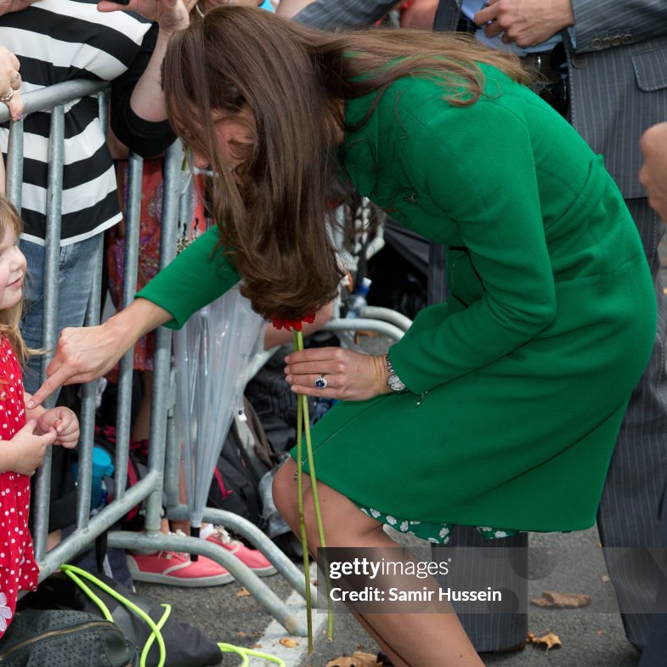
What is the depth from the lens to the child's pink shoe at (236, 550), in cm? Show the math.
Edge pixels: (202, 526), (274, 574)
True span across the line of sight ≈ 30.3 cm
Apparent span = √((274 - 202)² + (574 - 526)²) = 87 px
Focal length ≈ 1220 px
Depth = focal length · true span / apparent span = 1220 · 30.3 / 87 = 424.9 cm
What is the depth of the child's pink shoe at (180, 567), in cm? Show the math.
Edge pixels: (129, 568), (232, 576)
True span across the line of sight ≈ 35.0 cm
Apparent span = √((232 - 129)² + (576 - 568)²) = 103 px
Depth = focal length · true span / apparent span = 1220 · 35.0 / 103 = 414.6 cm
